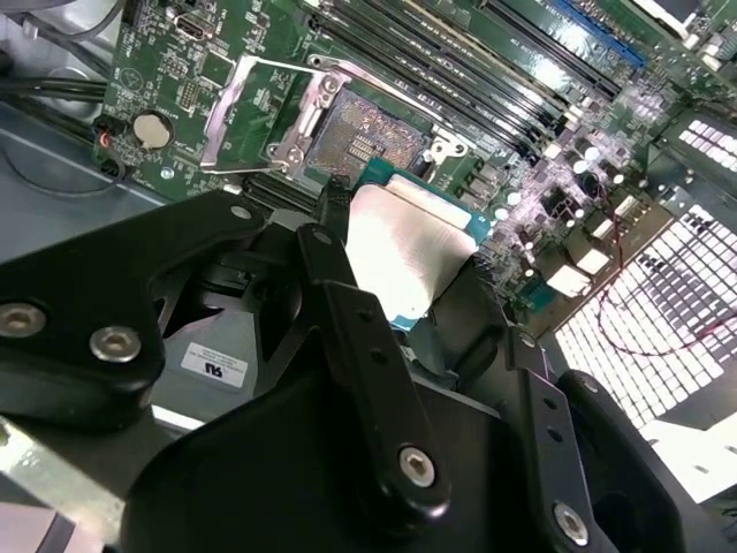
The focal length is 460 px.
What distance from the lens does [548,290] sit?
1.029ft

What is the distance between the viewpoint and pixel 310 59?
0.789ft

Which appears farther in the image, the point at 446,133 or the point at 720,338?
the point at 446,133

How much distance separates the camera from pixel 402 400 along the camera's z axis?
2.77 inches

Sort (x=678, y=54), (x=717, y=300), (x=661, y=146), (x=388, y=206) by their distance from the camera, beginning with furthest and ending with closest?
(x=661, y=146)
(x=717, y=300)
(x=678, y=54)
(x=388, y=206)

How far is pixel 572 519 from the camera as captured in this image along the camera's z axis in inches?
2.61

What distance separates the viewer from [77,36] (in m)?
0.249

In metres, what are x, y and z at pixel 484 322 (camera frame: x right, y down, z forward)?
(0.033, 0.014, 0.130)

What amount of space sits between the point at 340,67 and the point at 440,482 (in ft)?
0.749

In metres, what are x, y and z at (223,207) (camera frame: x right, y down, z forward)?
(-0.031, -0.015, 0.101)

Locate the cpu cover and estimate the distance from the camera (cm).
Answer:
(282, 65), 23.7 cm

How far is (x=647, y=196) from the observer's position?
0.894 ft

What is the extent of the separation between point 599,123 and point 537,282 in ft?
0.364

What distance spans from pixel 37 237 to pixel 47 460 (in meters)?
0.209

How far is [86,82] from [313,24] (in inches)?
5.61

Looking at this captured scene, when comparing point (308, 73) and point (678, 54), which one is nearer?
point (678, 54)

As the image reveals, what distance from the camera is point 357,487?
6.2 cm

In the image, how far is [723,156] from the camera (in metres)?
0.234
